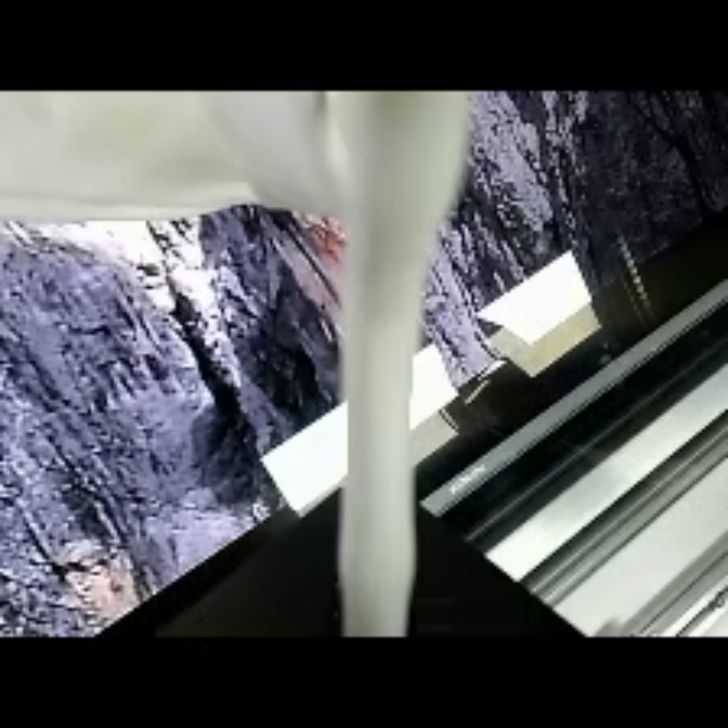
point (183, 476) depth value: 368mm
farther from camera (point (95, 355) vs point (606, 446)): point (606, 446)
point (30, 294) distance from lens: 336mm
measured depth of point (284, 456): 389mm
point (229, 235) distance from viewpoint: 373mm
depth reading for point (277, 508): 388mm
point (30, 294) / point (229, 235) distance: 94mm
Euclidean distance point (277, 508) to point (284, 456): 26mm
